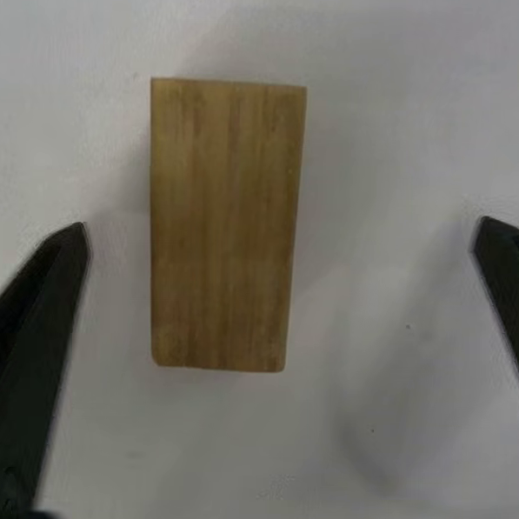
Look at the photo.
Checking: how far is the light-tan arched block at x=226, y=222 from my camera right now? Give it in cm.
Relative to the camera, the light-tan arched block at x=226, y=222 sits at a depth of 11 cm.
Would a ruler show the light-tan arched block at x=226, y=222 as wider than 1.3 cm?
yes
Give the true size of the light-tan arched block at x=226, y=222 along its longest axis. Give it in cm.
In real life, the light-tan arched block at x=226, y=222 is about 6 cm long.
